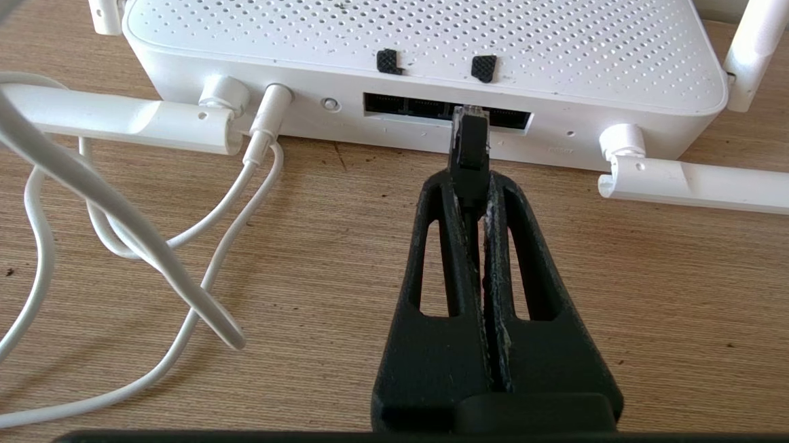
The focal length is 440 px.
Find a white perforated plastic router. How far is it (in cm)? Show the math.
Pixel: (586, 24)
Endpoints: (140, 62), (718, 62)
Apparent span = 718 - 140 = 578 px
Real span: about 19.2 cm
Distance from the camera = focal length * real span / apparent span = 440 * 19.2 / 578 = 14.6 cm
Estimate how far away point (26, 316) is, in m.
0.115
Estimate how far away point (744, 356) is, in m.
0.133
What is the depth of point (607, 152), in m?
0.144
